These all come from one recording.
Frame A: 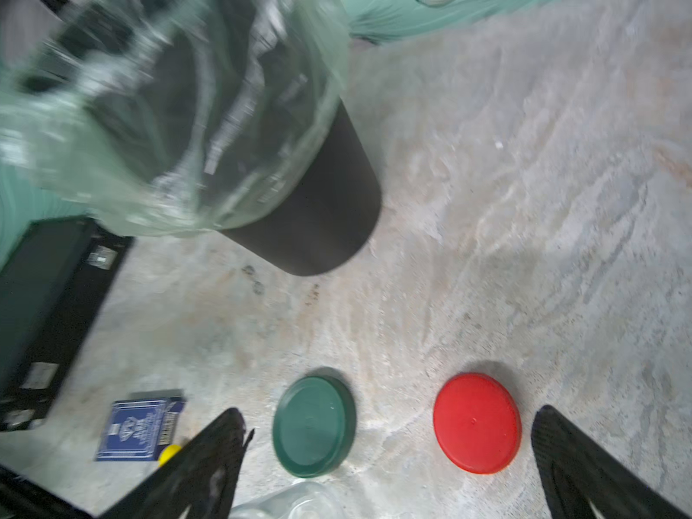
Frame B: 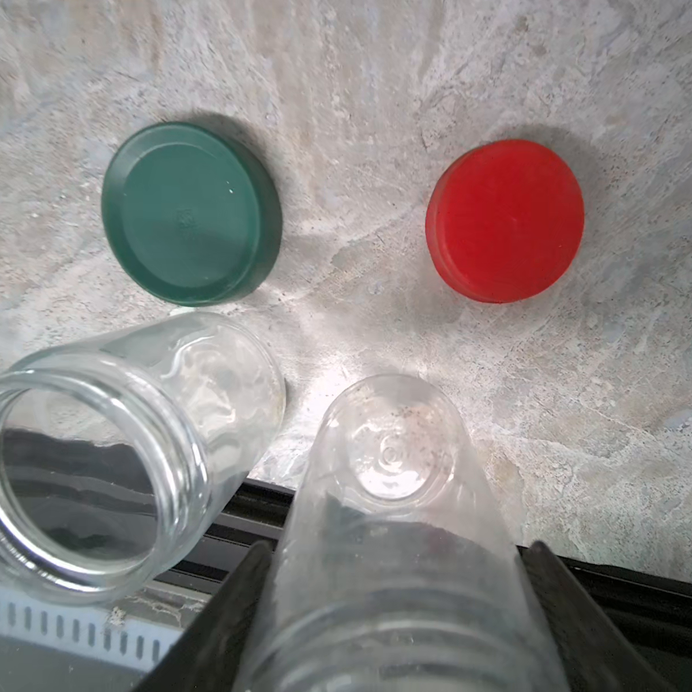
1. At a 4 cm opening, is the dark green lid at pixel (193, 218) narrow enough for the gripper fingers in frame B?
No
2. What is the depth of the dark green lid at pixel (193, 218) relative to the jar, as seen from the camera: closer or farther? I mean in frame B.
Farther
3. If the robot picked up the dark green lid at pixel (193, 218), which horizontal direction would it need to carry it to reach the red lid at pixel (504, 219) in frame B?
Right
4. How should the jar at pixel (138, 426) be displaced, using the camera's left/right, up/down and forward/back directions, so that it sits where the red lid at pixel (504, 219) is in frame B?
13 cm right, 7 cm up, 5 cm forward
